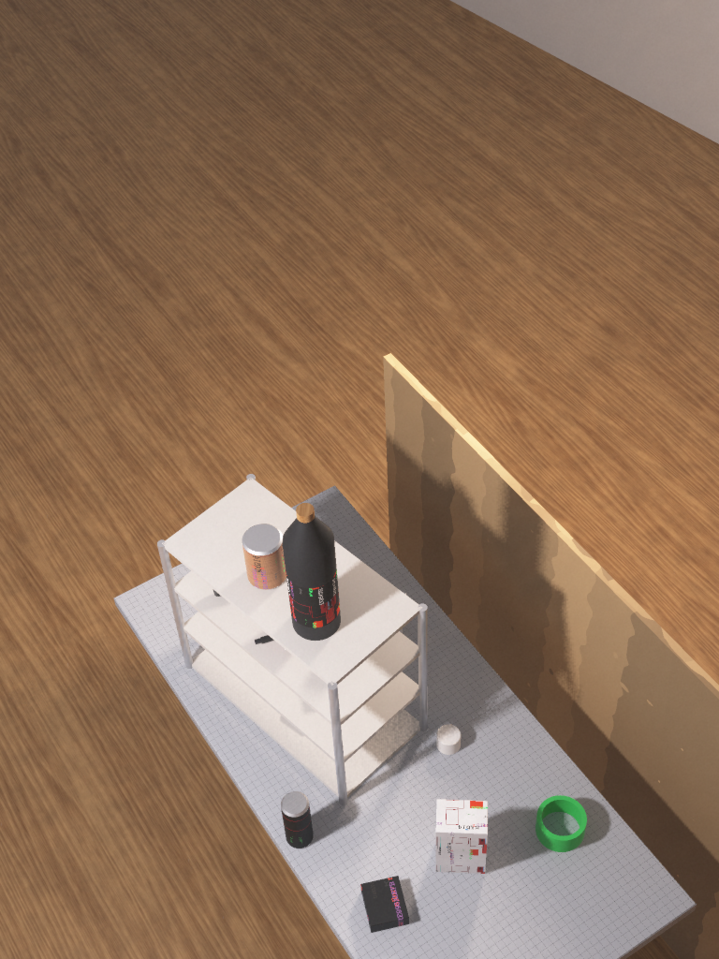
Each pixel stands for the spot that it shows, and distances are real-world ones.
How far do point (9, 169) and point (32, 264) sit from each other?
58.4cm

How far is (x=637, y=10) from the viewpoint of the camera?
5152 millimetres

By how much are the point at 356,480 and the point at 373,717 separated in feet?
5.009

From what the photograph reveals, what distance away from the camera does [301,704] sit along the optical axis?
2.716 meters

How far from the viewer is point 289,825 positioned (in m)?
2.604

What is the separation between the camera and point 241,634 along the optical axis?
8.755 ft

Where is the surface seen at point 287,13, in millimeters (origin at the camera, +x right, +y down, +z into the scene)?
(-304, -1977, 5912)

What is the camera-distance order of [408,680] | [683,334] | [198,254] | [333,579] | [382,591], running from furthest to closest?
[198,254] > [683,334] > [408,680] > [382,591] > [333,579]

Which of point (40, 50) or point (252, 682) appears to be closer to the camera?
point (252, 682)

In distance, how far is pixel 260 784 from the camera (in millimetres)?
2767

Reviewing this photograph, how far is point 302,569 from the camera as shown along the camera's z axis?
2.336 m

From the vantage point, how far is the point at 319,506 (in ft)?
10.635

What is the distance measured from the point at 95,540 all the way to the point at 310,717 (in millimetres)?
1522

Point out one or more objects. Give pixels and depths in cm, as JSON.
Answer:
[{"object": "box", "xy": [461, 836], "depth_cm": 251.8}, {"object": "cylinder", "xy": [448, 739], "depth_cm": 277.4}]

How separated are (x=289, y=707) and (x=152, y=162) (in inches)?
121.34

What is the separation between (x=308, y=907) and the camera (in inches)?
128.69

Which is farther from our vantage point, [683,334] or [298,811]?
[683,334]

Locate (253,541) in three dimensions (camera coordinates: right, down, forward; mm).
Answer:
(-191, 112, 2504)
